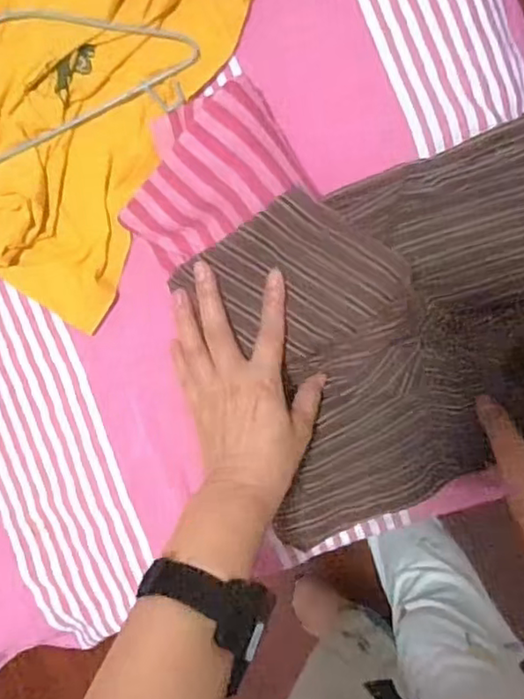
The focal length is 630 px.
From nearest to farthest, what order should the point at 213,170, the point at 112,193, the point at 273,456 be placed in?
1. the point at 273,456
2. the point at 213,170
3. the point at 112,193

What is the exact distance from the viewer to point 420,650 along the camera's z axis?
608mm

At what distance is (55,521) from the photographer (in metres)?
0.542

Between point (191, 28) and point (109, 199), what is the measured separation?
6.00 inches

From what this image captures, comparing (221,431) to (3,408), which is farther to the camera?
(3,408)

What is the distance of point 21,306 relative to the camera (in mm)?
536

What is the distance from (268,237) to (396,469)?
0.211 m

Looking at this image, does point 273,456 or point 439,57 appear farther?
point 439,57

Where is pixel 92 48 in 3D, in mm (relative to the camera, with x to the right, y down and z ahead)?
(-141, -250, 515)

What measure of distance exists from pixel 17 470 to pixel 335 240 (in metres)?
0.337

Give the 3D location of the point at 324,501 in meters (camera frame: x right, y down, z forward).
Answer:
(0.048, 0.119, 0.496)

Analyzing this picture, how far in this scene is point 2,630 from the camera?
1.834ft

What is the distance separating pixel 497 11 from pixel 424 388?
31.3cm

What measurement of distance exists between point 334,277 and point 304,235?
3.6 centimetres

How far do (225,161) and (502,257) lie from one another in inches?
8.86

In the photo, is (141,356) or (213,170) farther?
(141,356)

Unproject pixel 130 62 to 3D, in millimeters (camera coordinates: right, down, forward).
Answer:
(-109, -237, 515)

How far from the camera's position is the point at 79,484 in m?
0.535

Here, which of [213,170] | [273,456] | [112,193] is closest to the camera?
[273,456]

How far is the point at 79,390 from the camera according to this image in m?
0.535

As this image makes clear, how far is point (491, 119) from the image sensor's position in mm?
516

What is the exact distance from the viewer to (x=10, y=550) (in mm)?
547

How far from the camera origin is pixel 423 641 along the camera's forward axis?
612 millimetres
